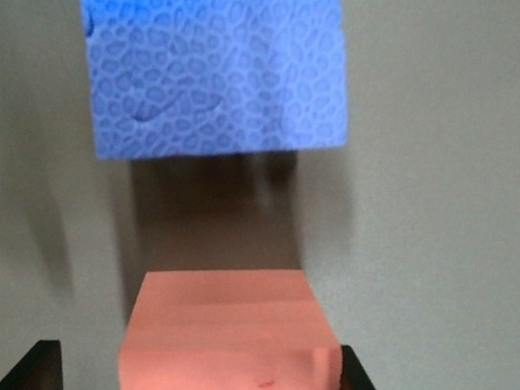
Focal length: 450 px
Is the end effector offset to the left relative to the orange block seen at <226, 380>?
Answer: Yes
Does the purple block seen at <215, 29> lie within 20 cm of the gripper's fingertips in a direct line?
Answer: Yes
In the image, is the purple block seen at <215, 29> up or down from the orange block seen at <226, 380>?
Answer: Up
